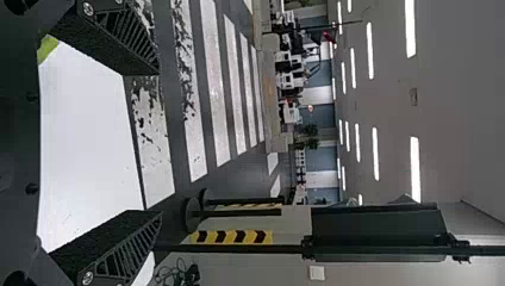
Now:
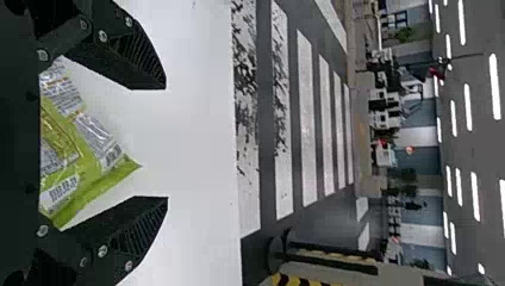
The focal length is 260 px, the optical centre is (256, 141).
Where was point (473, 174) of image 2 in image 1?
[356, 125]
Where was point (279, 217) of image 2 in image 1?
[193, 179]
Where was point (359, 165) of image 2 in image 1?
[268, 123]
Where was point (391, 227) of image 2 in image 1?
[298, 176]
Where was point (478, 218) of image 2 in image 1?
[359, 160]
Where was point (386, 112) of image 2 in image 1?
[291, 73]
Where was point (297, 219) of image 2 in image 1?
[212, 179]
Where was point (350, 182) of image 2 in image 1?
[261, 140]
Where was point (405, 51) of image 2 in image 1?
[306, 14]
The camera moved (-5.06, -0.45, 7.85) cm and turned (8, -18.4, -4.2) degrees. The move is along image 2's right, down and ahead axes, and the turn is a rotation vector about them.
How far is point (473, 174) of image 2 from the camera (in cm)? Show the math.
In image 1: (356, 125)
Lens distortion: small
Corrected for the turn = (356, 125) rotated by (-8, 18.4, 4.2) degrees = (470, 175)
Shift in x = 470 - 473 = -3 px, too small to triangulate
Estimated depth: about 666.6 cm
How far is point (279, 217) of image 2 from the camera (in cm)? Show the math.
In image 1: (193, 179)
Lens distortion: small
Corrected for the turn = (193, 179) rotated by (-8, 18.4, 4.2) degrees = (273, 214)
Shift in x = 273 - 279 = -6 px, too small to triangulate
Estimated depth: about 255.0 cm
